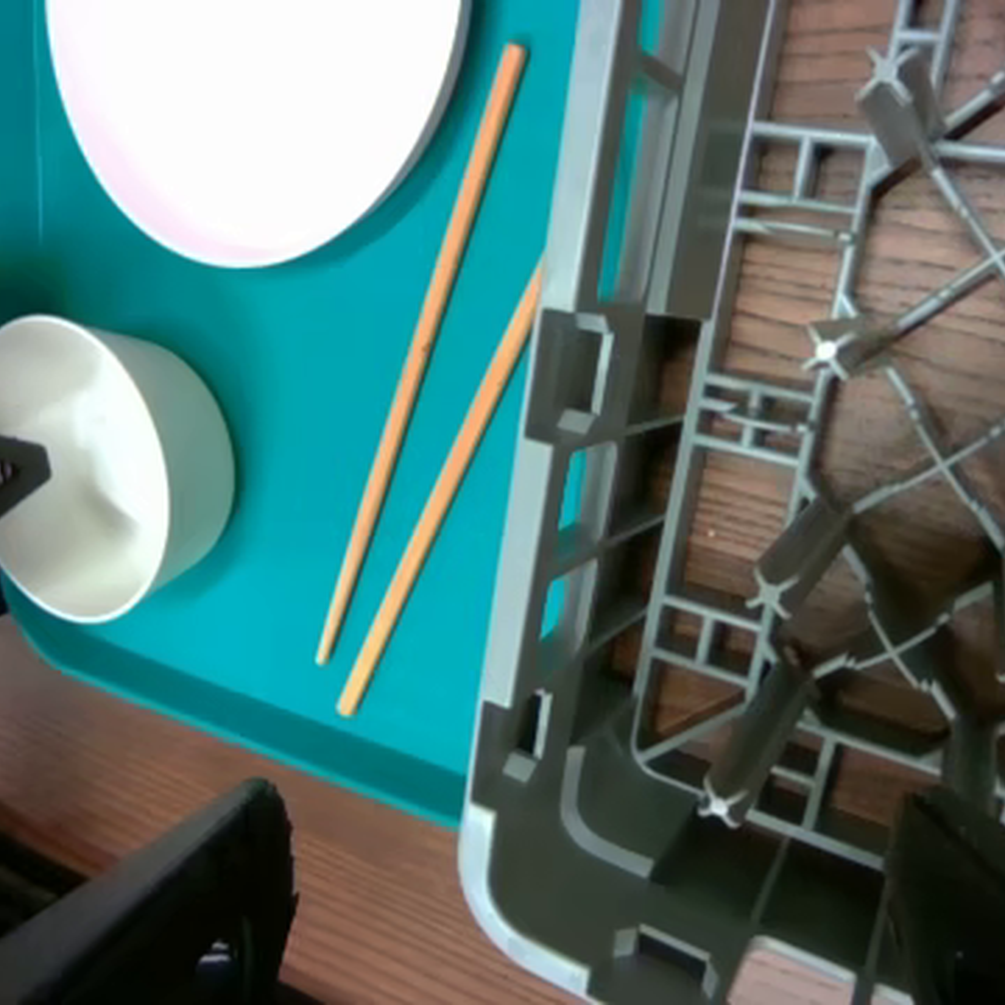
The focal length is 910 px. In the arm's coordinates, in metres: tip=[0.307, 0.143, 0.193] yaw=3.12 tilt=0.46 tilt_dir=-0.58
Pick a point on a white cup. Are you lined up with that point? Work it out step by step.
White cup: pixel (79, 389)
Where the gripper would land: (795, 566)
Offset right in the image ≈ -0.314 m
Offset up in the image ≈ 0.024 m
Image right, in the arm's axes = (cos(yaw), sin(yaw)) = (cos(3.12), sin(3.12)) = (-1.000, 0.022)
Image up, in the arm's axes = (-sin(yaw), cos(yaw)) = (-0.022, -1.000)
Move = offset right × image right + offset up × image up = -0.314 × (-1.000, 0.022) + 0.024 × (-0.022, -1.000) = (0.313, -0.031) m
Target = tip + move = (0.307, 0.143) + (0.313, -0.031) = (0.620, 0.112) m
Length of the move = √(0.313² + (-0.031)²) = 0.315 m
Lined up (within 0.02 m)? 0.315 ≥ 0.02, so no
